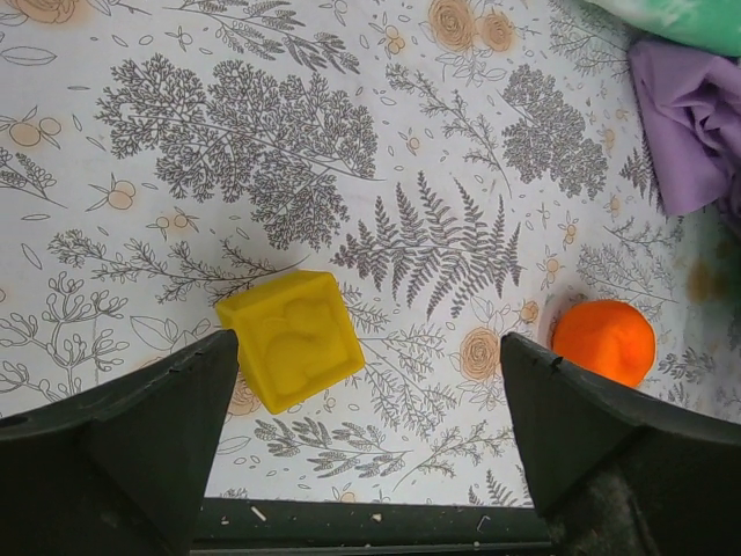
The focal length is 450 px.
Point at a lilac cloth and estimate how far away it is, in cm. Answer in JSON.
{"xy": [688, 87], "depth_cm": 35.7}
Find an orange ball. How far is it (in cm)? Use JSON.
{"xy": [603, 336], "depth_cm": 32.6}
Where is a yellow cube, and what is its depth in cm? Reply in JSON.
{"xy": [299, 346], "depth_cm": 21.9}
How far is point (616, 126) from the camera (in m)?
0.394
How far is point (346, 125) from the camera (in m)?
0.281
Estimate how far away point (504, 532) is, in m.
0.361
